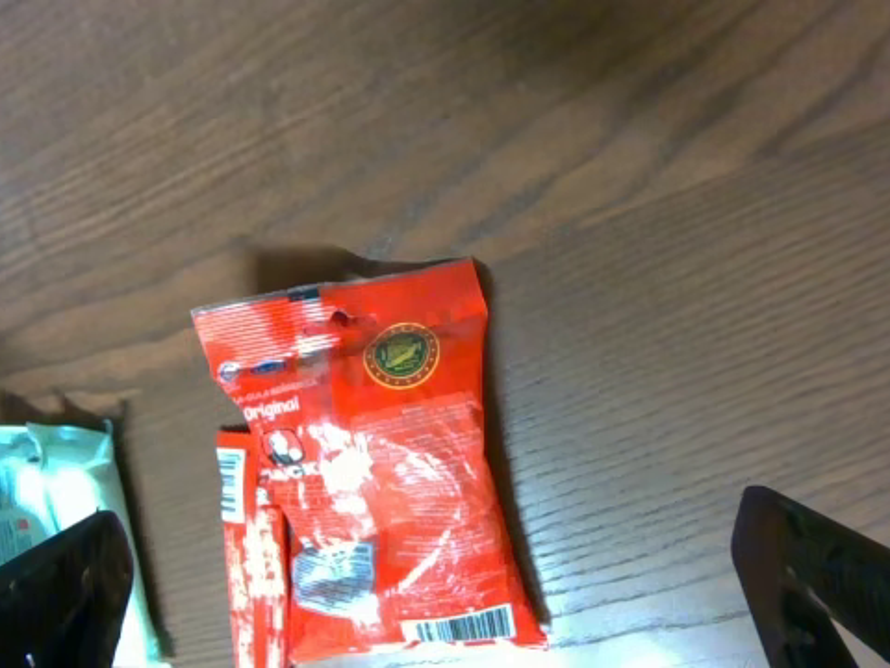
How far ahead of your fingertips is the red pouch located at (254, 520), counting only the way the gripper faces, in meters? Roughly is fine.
Around 0.14 meters forward.
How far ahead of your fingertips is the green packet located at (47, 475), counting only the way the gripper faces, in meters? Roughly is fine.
Around 0.15 meters forward.
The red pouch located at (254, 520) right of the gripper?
No
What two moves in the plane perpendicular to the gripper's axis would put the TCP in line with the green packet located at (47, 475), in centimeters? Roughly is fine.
It's 17 centimeters left and 10 centimeters down.
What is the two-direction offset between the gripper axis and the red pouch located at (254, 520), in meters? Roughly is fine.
Move the gripper 0.07 meters left and 0.12 meters down.
